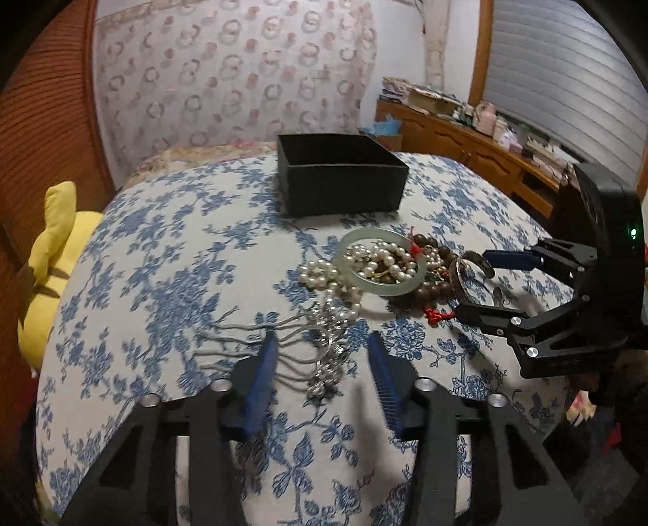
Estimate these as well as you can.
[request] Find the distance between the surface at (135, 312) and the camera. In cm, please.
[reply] About 15.6 cm from the camera.
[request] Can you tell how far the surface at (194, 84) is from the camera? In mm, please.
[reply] Depth: 1297 mm.
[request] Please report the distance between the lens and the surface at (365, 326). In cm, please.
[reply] About 16.8 cm.
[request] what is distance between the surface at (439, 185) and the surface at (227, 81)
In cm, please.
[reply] I'd say 195.7 cm.
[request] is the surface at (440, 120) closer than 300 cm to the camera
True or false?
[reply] True.
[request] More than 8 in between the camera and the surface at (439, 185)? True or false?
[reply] True.
